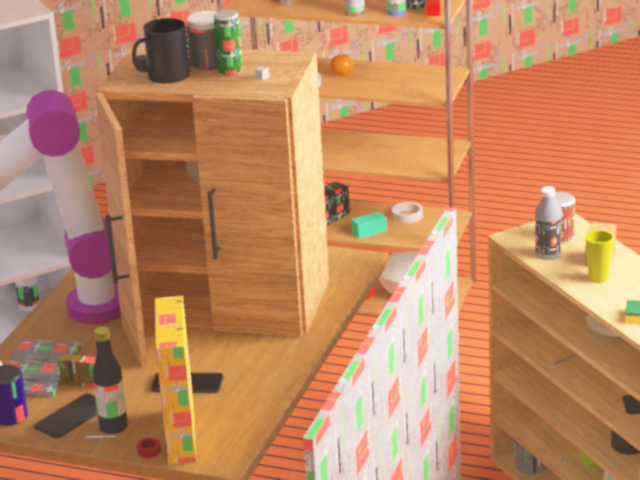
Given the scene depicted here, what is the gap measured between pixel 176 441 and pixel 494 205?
2.78 metres

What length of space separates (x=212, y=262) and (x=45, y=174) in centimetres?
107.1

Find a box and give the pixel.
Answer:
(175, 380)

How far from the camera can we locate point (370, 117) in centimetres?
705.7

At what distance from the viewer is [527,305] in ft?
15.43

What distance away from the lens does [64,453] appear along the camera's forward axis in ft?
12.71

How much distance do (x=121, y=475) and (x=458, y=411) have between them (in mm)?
987

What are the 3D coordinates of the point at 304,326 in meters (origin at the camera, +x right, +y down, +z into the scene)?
(-0.034, 0.192, 4.223)

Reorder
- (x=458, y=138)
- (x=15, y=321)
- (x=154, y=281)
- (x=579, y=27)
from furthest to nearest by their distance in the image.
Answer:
(x=579, y=27)
(x=458, y=138)
(x=15, y=321)
(x=154, y=281)

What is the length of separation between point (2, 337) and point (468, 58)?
157.0cm

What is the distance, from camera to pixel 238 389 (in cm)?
404.5

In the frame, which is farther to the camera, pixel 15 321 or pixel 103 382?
pixel 15 321

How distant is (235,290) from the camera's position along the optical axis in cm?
419.8

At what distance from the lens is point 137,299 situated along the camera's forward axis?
4062 mm

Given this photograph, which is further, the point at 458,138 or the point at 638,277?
the point at 458,138

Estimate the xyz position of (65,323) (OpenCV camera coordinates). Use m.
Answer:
(-0.580, 0.190, 4.329)

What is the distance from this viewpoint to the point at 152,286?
174.20 inches

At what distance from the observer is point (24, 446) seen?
12.799ft
